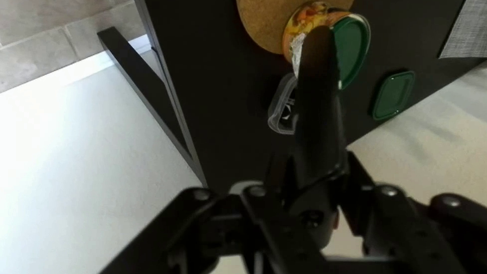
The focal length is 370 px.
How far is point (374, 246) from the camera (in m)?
0.109
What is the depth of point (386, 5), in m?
0.522
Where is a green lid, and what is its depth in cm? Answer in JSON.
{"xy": [393, 96], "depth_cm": 64.9}
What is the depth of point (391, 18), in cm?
54.3
